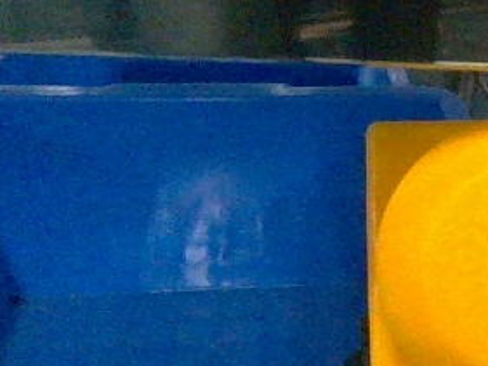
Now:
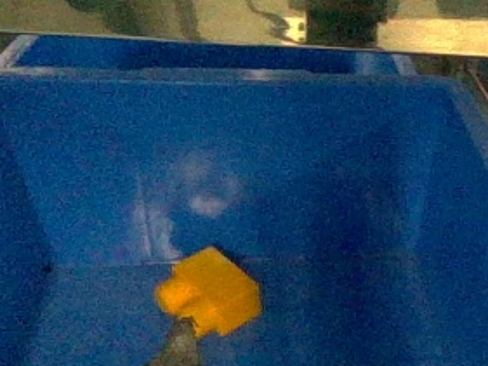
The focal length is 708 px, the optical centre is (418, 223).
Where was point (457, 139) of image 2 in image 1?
hidden
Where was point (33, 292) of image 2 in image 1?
out of view
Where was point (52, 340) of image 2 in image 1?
out of view
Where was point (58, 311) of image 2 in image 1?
[24, 345]
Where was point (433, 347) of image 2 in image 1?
out of view
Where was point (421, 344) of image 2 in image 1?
out of view
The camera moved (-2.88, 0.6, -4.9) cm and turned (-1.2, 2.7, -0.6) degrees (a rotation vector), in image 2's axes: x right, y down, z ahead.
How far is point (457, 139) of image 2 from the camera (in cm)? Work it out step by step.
Same point in image 1: hidden, so can't triangulate
Depth by eye ≈ 51.2 cm
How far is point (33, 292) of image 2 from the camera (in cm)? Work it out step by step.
Same point in image 1: out of view, so can't triangulate
Depth by eye ≈ 53.2 cm
